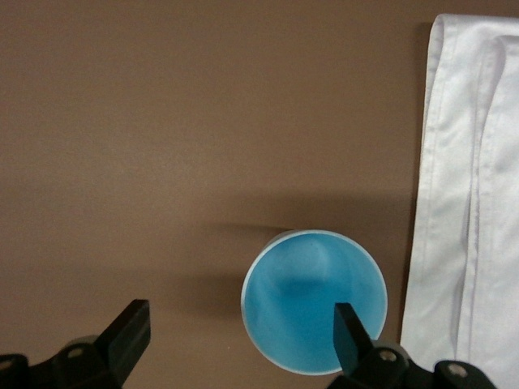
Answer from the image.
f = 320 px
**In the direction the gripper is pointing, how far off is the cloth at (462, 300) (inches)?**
About 3.1 in.

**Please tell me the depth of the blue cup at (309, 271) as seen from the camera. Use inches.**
About 9.6 in.

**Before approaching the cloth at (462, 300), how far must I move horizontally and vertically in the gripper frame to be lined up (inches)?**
Right by 6.6 in, then down by 1.0 in.

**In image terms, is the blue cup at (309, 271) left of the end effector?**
No.

